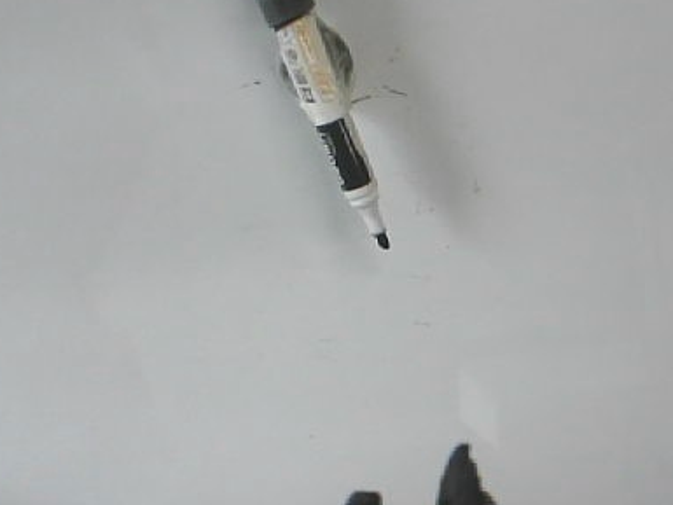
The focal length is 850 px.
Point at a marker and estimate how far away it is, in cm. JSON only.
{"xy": [326, 96], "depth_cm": 33.1}
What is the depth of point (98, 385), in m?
0.413
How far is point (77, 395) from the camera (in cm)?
41.5
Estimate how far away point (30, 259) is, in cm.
38.0
